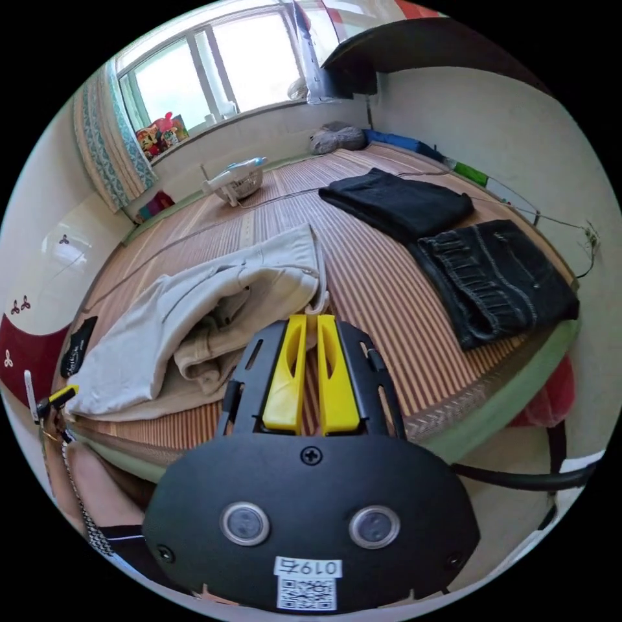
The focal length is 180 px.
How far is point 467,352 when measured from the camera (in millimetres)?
247

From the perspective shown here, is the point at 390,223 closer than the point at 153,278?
Yes

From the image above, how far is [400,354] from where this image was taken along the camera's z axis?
10.54 inches

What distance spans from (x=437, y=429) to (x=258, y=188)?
128.6 cm

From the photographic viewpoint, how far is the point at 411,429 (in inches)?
8.29

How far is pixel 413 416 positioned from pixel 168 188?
2.529 meters

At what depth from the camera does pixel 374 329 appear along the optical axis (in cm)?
29.9

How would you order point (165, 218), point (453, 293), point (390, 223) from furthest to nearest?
point (165, 218) → point (390, 223) → point (453, 293)

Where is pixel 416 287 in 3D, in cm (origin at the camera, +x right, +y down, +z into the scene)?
(21.2, -5.7, 32.8)

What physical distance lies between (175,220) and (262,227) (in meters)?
1.046

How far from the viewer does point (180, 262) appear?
0.574m

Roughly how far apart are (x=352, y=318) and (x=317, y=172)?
1.017 meters

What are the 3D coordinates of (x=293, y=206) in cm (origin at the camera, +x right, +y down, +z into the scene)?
(-6.5, -41.9, 62.4)

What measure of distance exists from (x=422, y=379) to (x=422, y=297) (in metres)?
0.158

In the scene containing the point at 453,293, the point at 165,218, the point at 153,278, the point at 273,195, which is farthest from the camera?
the point at 165,218

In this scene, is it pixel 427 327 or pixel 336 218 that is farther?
pixel 336 218

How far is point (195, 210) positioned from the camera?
103.2cm

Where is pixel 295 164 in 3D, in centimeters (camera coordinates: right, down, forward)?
(-12.0, -121.5, 116.4)

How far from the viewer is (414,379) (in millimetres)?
244

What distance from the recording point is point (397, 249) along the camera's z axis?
1.291 ft

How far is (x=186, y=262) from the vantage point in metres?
0.556

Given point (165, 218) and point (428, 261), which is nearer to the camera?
point (428, 261)

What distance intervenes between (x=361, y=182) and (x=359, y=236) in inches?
12.17
